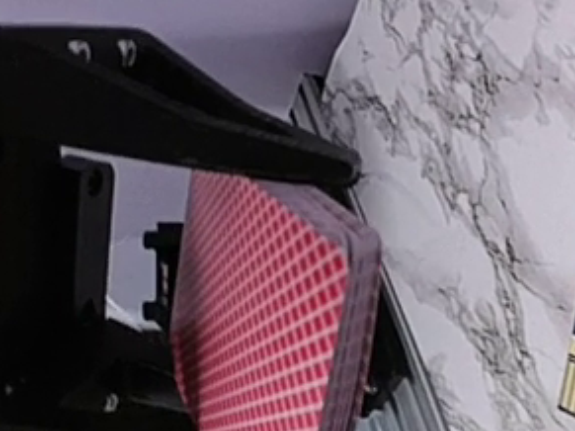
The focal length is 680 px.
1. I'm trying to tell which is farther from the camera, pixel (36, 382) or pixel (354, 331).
Pixel (36, 382), by depth.
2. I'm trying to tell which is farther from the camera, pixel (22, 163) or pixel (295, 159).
Pixel (22, 163), by depth.
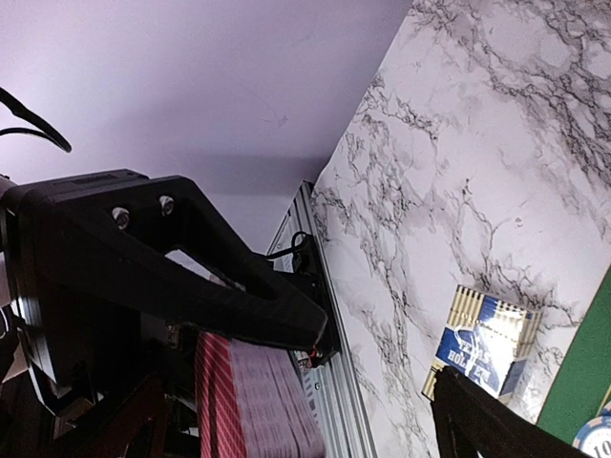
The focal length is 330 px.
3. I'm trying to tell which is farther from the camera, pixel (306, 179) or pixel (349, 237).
Pixel (306, 179), by depth.
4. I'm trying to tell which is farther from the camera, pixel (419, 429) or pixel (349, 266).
Pixel (349, 266), by depth.
